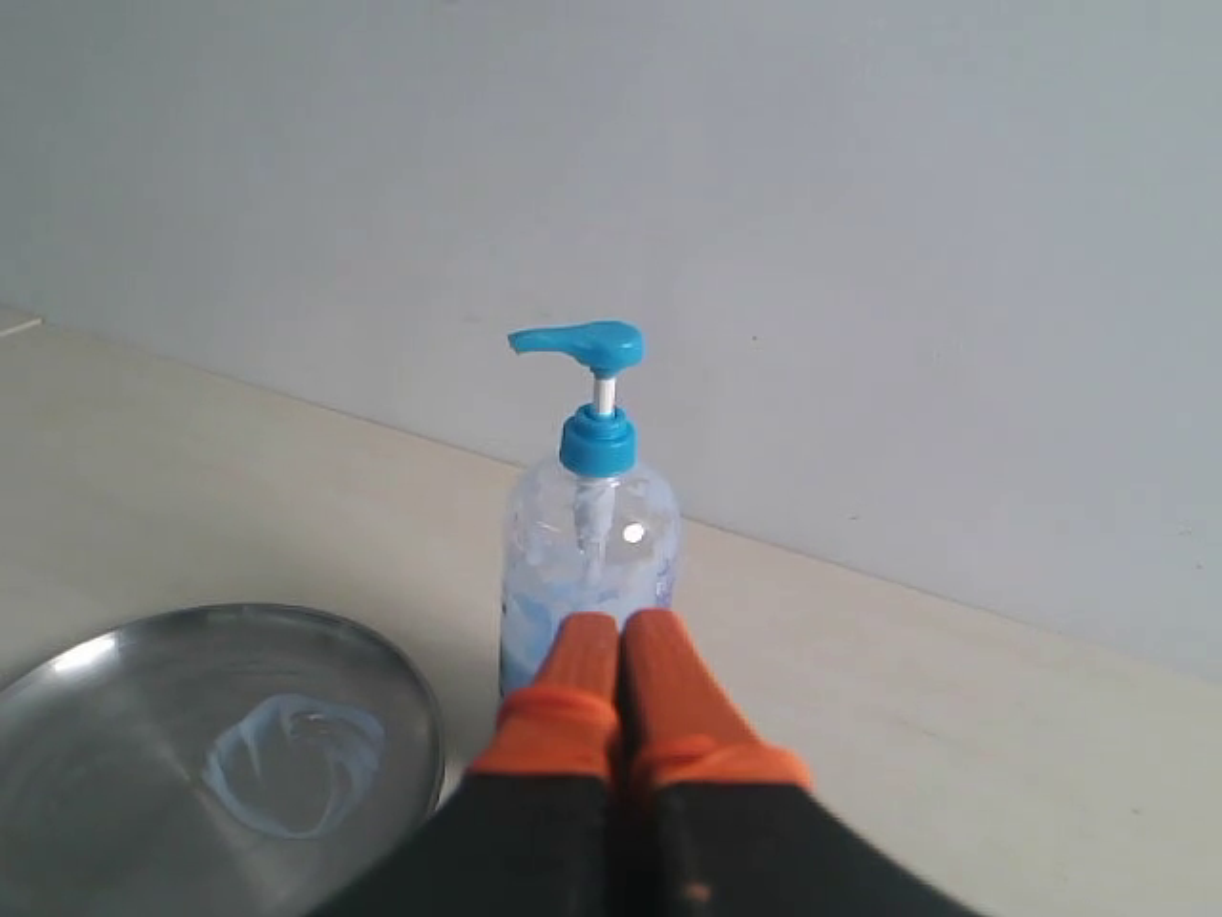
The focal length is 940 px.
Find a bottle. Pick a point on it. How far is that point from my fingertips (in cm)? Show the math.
Where the fingertips would meet: pixel (619, 687), depth ≈ 12.0 cm
Bottle: pixel (589, 554), depth ≈ 43.3 cm
Ahead = object depth - fingertip depth = 43.3 - 12.0 = 31.3 cm
Right of the fingertips ≈ -1.0 cm
Down from the fingertips ≈ 2.7 cm
Distance = √(ahead² + right² + down²) = √(31.3² + (-1.0)² + 2.7²) = 31.4 cm
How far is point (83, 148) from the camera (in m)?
0.906
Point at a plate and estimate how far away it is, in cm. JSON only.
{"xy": [115, 767], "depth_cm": 51.9}
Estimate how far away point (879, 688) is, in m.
0.606
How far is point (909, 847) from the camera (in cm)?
50.2
